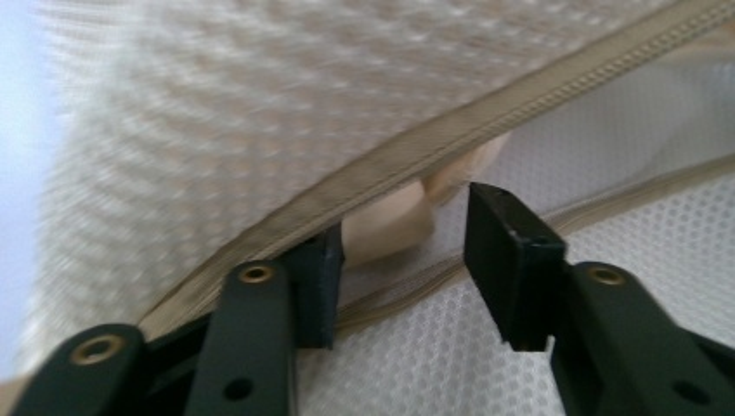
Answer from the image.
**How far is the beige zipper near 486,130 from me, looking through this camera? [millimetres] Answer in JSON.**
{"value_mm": 73}

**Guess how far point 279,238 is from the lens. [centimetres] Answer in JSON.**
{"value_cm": 7.9}

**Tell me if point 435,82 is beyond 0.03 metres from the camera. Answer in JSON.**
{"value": true}

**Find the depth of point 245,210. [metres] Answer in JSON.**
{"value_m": 0.077}

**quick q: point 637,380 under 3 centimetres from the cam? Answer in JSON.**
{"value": false}

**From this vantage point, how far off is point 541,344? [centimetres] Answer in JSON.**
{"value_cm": 7.6}

